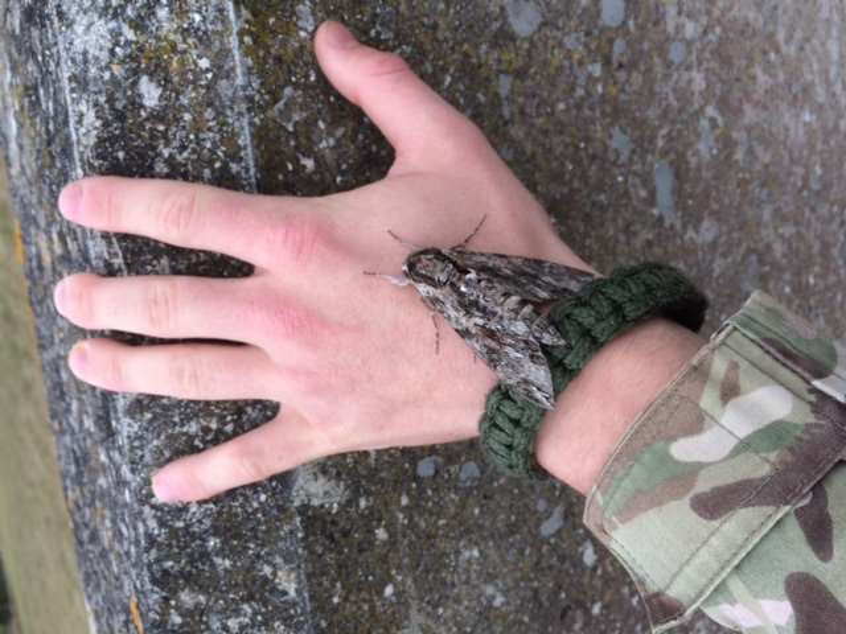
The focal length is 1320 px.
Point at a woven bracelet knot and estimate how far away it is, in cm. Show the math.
Location: (583, 342)
Edge pixels: (485, 451), (668, 266)
Size in pixels = √((668 - 485)² + (451 - 266)²) = 260 px
Physical size ≈ 8.8 cm
Depth = focal length · physical size / size in pixels = 1320 · 8.8 / 260 = 44.7 cm
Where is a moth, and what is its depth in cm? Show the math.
Location: (496, 308)
Edge pixels: (390, 231), (551, 377)
Size in pixels = √((551 - 390)² + (377 - 231)²) = 217 px
Physical size ≈ 7.6 cm
Depth = focal length · physical size / size in pixels = 1320 · 7.6 / 217 = 46.2 cm
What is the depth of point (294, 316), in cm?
46.4
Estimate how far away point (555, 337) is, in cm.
44.5
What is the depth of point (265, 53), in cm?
48.1
